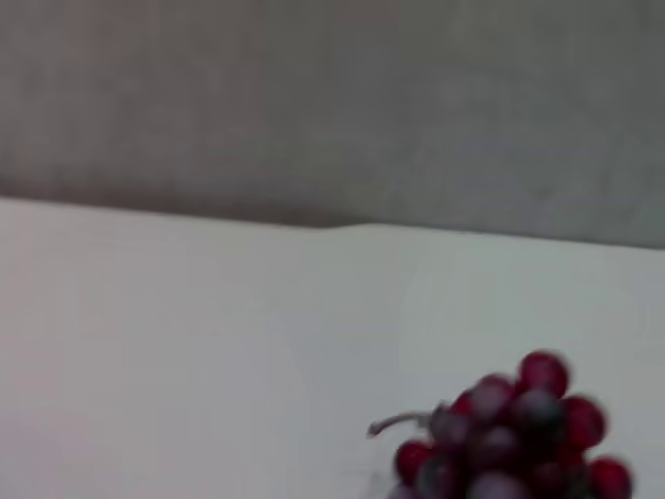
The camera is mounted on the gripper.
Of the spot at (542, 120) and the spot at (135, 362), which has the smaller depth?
The spot at (135, 362).

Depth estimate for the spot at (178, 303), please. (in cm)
43.1 centimetres.

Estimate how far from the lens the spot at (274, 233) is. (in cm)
53.4 centimetres.

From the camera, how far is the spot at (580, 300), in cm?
45.3 centimetres.

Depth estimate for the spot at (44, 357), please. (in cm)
37.0 centimetres.

